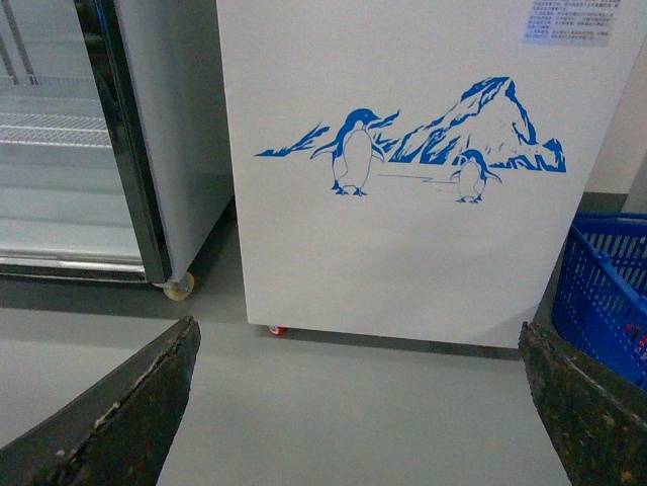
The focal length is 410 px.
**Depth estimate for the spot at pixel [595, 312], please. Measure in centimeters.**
Approximately 67.2 centimeters

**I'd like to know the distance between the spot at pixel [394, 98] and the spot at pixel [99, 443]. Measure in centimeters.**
Approximately 49.8 centimeters

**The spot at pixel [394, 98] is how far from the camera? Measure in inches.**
Approximately 19.5 inches

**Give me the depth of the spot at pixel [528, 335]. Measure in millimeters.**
Approximately 97 millimeters

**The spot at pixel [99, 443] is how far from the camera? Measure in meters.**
Approximately 0.063 meters

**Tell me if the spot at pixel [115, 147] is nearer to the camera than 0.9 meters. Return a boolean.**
True

